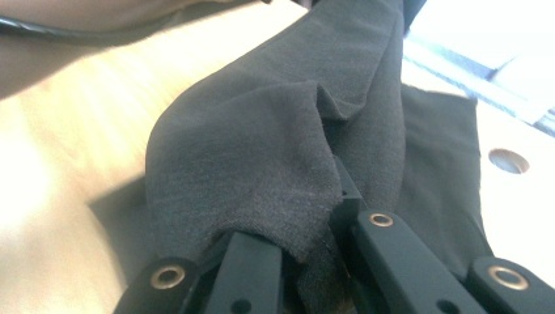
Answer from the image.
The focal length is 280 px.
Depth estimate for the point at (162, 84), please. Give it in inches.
17.4in from the camera.
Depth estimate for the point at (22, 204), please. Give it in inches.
11.8in from the camera.
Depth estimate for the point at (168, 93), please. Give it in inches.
16.9in from the camera.
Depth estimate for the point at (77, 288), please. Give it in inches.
9.8in from the camera.
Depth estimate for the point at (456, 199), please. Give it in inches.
12.2in from the camera.
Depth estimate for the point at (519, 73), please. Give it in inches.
56.3in from the camera.
